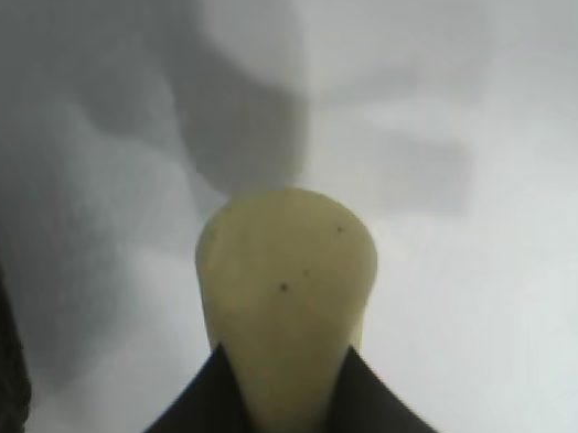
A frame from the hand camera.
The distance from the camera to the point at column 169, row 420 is 8.2 centimeters.
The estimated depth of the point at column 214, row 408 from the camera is 8.6 centimeters.
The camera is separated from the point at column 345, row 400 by 8.8 centimeters.
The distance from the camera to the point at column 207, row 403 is 8.6 centimeters.
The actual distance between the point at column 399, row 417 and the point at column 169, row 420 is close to 3.3 centimeters.
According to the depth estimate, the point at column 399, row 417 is 8.3 centimeters from the camera.
